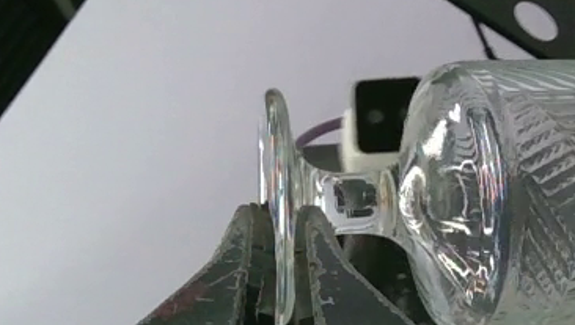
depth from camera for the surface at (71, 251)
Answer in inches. Its depth is about 33.5 inches.
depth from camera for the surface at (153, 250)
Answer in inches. Its depth is about 33.7 inches.
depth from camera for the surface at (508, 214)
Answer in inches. Its depth is about 5.8 inches.
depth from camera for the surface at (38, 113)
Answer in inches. Its depth is about 34.6 inches.
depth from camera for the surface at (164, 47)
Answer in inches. Its depth is about 35.5 inches.
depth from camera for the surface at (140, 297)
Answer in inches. Its depth is about 33.3 inches.
